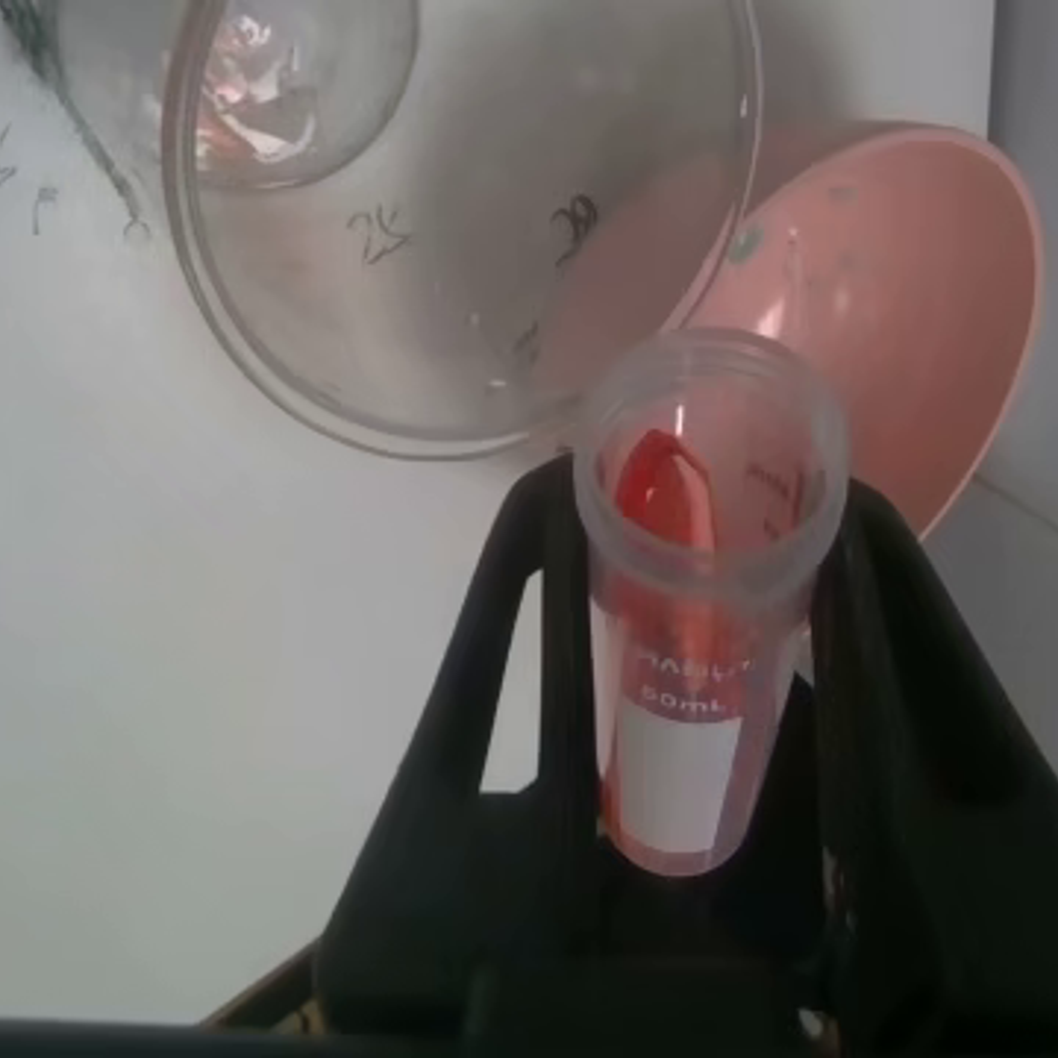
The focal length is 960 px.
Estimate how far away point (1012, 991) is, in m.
0.064
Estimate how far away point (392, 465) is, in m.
0.263
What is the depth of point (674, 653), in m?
0.114
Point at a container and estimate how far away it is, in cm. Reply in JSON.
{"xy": [454, 280], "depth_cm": 24.1}
